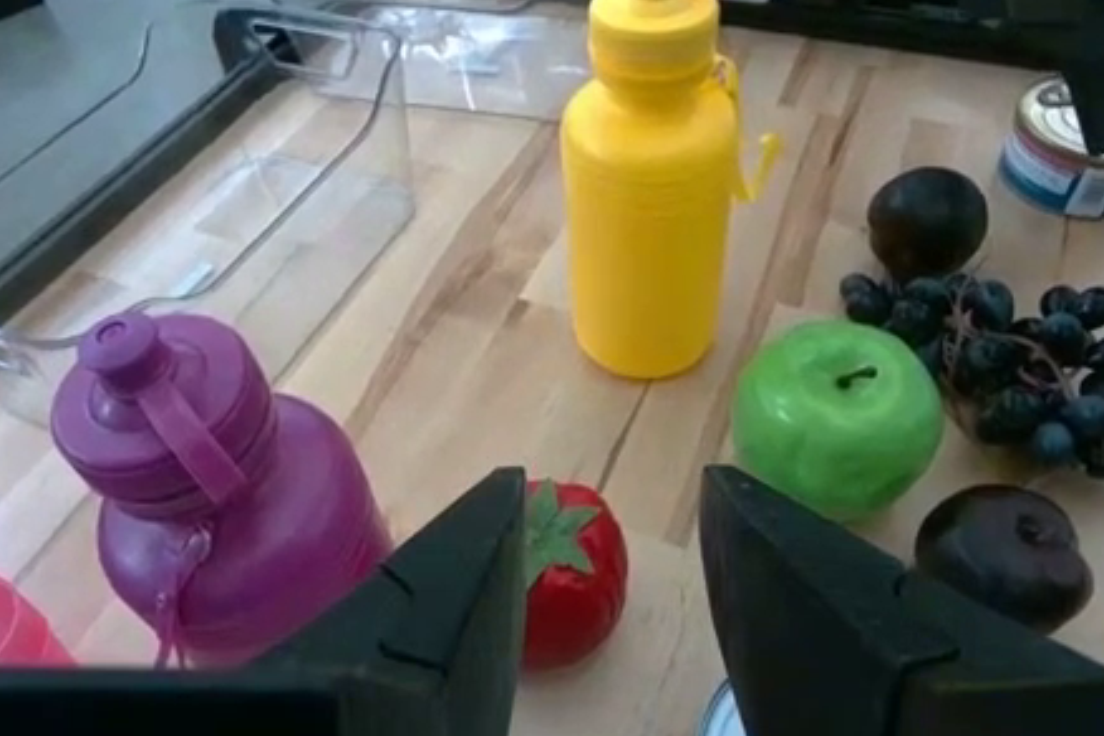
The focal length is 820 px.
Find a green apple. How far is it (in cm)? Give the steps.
Location: (835, 399)
Edge pixels: (744, 368), (928, 460)
Size in pixels = sqrt((928 - 744)^2 + (460 - 368)^2) = 206 px
Real size: about 7.7 cm
Depth = focal length * real size / size in pixels = 820 * 7.7 / 206 = 30.7 cm
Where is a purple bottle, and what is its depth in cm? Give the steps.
Location: (243, 525)
Edge pixels: (100, 538), (309, 406)
Size in pixels = sqrt((309 - 100)^2 + (538 - 406)^2) = 247 px
Real size: about 6.3 cm
Depth = focal length * real size / size in pixels = 820 * 6.3 / 247 = 20.9 cm
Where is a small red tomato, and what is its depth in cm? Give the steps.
Location: (573, 530)
Edge pixels: (573, 662), (577, 486)
Size in pixels = sqrt((577 - 573)^2 + (662 - 486)^2) = 176 px
Real size: about 6.2 cm
Depth = focal length * real size / size in pixels = 820 * 6.2 / 176 = 28.9 cm
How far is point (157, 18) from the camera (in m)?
2.663
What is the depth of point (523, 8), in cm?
66.8
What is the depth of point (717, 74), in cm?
32.4
